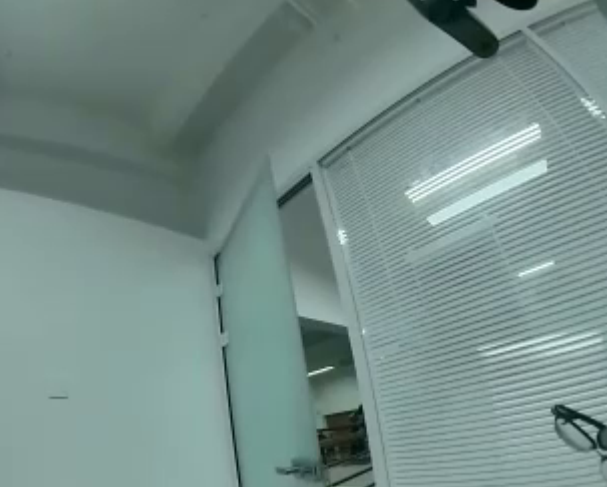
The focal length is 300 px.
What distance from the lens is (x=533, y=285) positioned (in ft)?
2.70

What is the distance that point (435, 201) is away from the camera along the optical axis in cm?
113.4

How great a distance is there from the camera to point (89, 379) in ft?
3.64

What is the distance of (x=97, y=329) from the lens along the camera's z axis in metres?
1.27

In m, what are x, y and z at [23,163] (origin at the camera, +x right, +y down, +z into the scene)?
(-1.666, -0.639, 1.515)

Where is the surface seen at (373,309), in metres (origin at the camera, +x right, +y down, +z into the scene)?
(0.273, 0.244, 1.139)

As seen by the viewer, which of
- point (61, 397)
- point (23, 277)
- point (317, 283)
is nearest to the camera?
point (61, 397)

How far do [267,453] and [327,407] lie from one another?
3.85 metres

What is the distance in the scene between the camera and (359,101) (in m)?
1.49

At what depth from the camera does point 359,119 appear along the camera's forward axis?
1.43 metres

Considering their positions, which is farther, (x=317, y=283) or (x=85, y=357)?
(x=317, y=283)

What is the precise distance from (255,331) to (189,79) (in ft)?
5.79

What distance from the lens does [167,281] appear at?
1728 millimetres

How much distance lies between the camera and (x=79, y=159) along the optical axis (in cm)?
183.0

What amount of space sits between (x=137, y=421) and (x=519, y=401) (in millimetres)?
1594

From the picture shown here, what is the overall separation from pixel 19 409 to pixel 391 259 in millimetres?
1673

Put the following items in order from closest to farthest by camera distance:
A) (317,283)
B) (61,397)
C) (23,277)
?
1. (61,397)
2. (23,277)
3. (317,283)

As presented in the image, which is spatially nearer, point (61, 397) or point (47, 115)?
point (61, 397)

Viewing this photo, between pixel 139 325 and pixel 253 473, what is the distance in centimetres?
100.0

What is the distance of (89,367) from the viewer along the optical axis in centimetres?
114.0

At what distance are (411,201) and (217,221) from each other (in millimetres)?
1302

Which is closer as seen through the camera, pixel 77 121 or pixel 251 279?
pixel 251 279

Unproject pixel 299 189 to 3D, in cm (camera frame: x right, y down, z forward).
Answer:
(-1.9, -28.3, 165.2)
